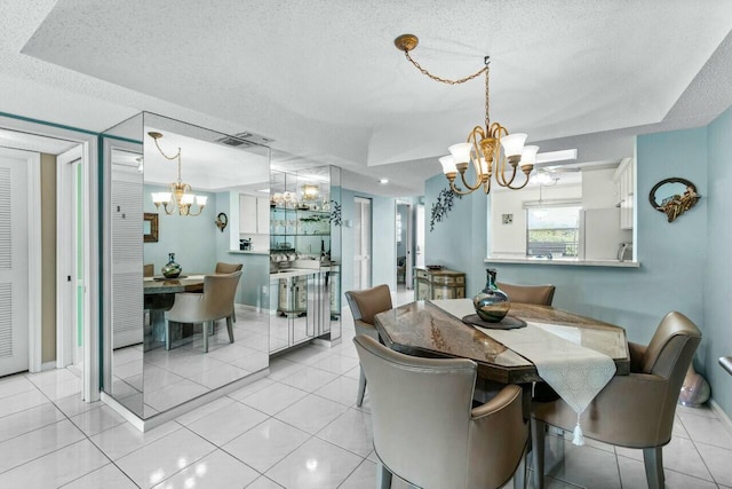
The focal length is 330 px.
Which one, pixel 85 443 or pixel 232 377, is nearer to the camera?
pixel 85 443

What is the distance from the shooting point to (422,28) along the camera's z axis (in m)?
1.72

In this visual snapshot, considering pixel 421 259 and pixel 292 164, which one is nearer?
pixel 292 164

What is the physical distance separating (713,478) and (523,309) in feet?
4.14

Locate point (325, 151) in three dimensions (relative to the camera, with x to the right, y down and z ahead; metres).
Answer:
(-0.42, -0.96, 3.47)

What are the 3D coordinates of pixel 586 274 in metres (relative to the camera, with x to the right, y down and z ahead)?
(2.12, 0.29, 3.21)

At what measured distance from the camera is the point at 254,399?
2758 millimetres

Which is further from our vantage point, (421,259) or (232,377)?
(421,259)

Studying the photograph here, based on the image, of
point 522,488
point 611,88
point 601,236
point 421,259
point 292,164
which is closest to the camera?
point 522,488

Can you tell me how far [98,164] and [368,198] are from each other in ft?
15.1

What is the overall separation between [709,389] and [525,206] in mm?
5297

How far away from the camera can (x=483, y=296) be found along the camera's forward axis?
7.07 feet

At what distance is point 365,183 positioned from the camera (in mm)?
5297

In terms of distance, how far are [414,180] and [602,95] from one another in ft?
8.57

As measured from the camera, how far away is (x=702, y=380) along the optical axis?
2582 millimetres

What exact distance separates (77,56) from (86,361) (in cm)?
221

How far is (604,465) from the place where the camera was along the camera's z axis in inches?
76.5

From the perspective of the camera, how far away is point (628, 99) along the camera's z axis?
8.21 feet

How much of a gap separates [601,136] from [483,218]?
136cm

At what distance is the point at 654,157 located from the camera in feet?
9.41

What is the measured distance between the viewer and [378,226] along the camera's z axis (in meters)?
6.91

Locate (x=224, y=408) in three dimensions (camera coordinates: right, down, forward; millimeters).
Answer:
(-1104, 1279, 2611)

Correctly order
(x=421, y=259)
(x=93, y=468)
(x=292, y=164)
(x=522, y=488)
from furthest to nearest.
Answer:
(x=421, y=259) → (x=292, y=164) → (x=93, y=468) → (x=522, y=488)
